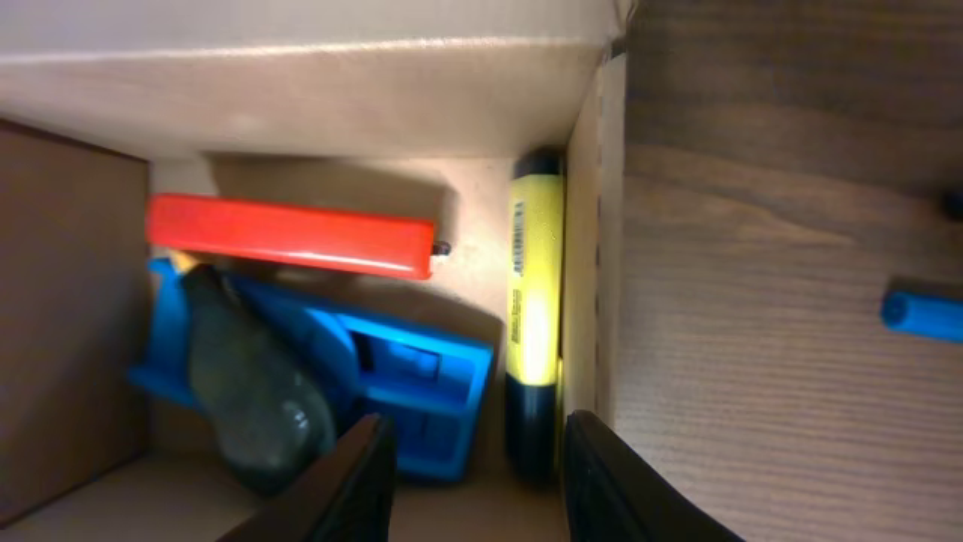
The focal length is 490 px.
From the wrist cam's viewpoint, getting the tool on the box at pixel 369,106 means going up.
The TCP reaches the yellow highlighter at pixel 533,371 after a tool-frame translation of 20 mm to the right, 37 mm down and 75 mm forward.
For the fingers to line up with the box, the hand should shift 32 mm to the left.
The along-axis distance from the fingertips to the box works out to 77 mm.
